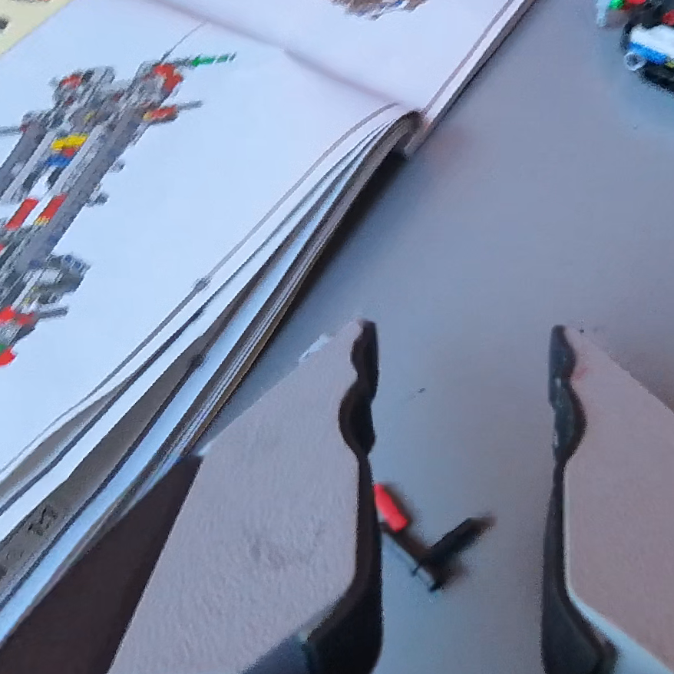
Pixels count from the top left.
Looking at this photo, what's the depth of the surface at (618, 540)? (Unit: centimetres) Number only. 7.1
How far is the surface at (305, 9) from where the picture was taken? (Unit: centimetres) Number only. 30.1
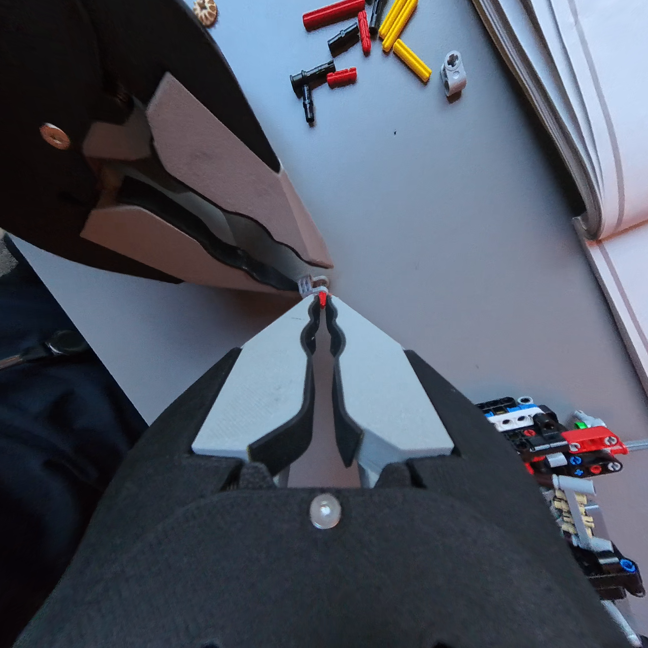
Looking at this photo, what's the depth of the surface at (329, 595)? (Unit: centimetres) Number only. 4.0
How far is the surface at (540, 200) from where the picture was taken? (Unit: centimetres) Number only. 14.2
